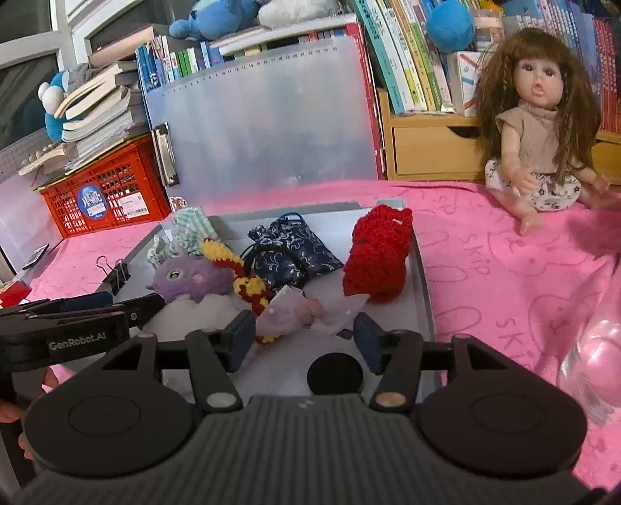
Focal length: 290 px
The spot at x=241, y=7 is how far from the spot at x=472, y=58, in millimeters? About 362 millimeters
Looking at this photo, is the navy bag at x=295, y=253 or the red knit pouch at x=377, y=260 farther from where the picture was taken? The navy bag
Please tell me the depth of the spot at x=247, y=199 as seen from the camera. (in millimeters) About 413 millimeters
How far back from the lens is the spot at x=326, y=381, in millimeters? About 154 millimeters
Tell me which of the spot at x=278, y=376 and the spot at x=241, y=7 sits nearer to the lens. The spot at x=278, y=376
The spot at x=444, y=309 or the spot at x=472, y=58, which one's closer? The spot at x=444, y=309
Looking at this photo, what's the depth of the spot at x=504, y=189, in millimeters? About 261 millimeters
